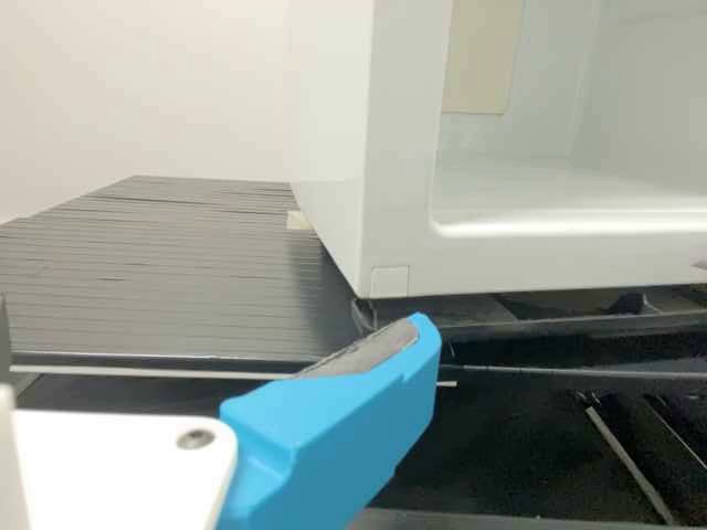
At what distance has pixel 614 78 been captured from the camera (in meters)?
0.45

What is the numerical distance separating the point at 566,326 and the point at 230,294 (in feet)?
0.68

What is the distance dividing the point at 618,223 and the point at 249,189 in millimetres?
521

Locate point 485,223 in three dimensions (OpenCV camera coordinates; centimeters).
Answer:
(6.2, -1.9, 23.5)

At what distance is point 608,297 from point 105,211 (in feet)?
1.57

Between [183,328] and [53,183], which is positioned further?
[53,183]

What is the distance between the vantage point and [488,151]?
0.50 m

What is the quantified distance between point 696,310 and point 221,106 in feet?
2.14

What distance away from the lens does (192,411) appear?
0.27m

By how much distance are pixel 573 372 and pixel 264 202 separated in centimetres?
43.8

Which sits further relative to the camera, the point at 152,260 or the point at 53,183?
the point at 53,183

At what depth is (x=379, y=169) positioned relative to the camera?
0.21 m

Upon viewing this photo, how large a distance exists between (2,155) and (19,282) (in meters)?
0.56

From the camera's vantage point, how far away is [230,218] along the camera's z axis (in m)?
0.53

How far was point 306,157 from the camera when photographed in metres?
0.36

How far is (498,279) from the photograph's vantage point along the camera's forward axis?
0.779ft

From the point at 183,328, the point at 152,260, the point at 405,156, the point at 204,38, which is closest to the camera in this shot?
the point at 405,156

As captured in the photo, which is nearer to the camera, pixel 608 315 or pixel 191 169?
pixel 608 315

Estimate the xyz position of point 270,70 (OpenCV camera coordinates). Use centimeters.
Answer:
(-11.9, -27.7, 71.4)

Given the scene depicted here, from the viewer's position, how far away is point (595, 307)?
26.6cm

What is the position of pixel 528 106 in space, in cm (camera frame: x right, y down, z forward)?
(17.1, -15.3, 48.7)

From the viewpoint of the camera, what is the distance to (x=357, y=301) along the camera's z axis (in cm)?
25.0

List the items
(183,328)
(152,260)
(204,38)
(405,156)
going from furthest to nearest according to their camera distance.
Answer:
(204,38) → (152,260) → (183,328) → (405,156)
